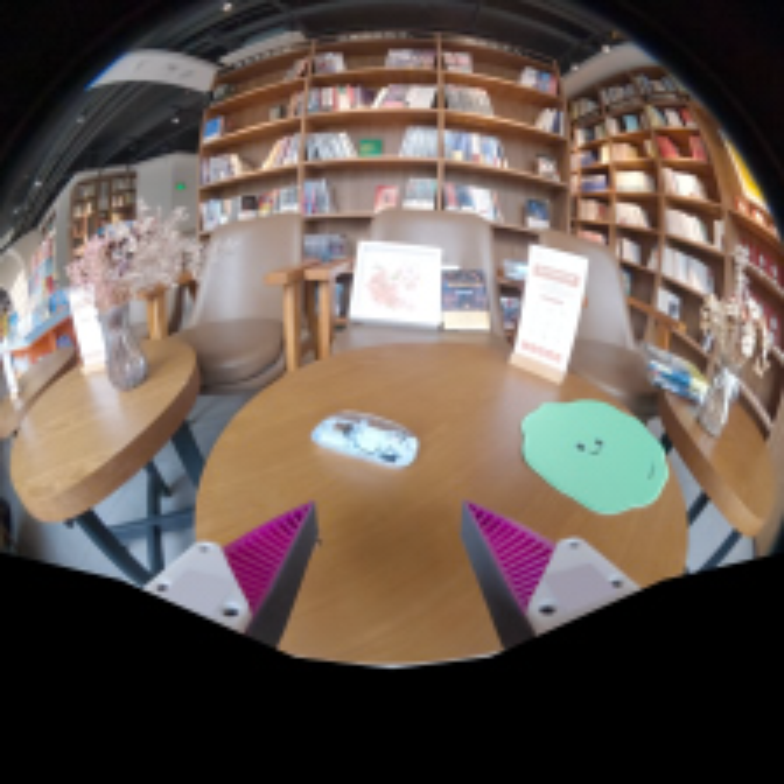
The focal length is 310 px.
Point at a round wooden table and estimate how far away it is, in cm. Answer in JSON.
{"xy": [421, 509], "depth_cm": 26.0}
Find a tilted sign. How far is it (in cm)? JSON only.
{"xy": [551, 309], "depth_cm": 45.1}
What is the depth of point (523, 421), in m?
0.374
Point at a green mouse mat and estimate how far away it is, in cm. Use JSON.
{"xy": [593, 449], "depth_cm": 32.3}
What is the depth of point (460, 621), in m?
0.167
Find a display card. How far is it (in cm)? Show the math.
Position in the image: (397, 288)
Opposite edges: (355, 285), (439, 285)
Size in pixels = 439 − 355 = 84 px
Physical size ≈ 28.1 cm
Depth = focal length × physical size / size in pixels = 310 × 28.1 / 84 = 103.7 cm
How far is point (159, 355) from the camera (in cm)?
53.2
